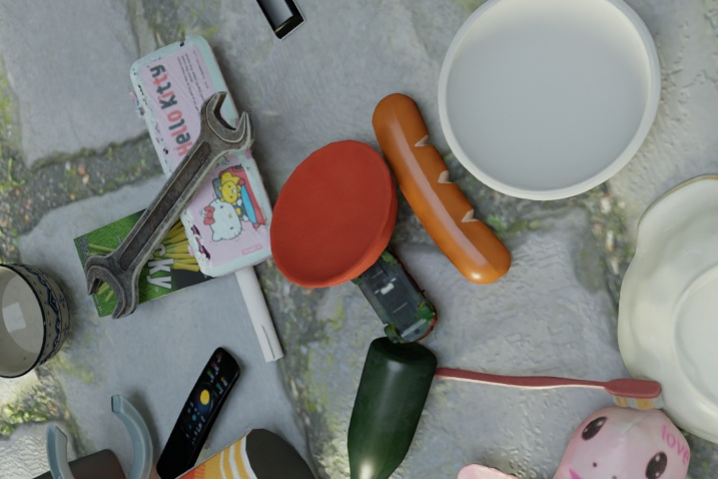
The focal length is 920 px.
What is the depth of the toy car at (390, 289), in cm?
73.4
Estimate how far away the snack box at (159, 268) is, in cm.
85.5
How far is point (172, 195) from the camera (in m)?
0.777
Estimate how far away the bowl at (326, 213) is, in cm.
72.9
